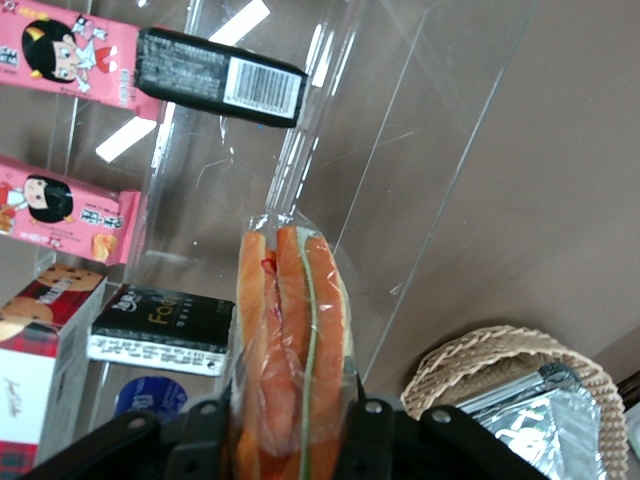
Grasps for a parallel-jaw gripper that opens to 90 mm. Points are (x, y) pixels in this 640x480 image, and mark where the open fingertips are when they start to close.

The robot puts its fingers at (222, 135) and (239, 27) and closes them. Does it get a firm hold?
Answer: Yes

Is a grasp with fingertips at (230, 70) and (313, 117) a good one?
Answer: No

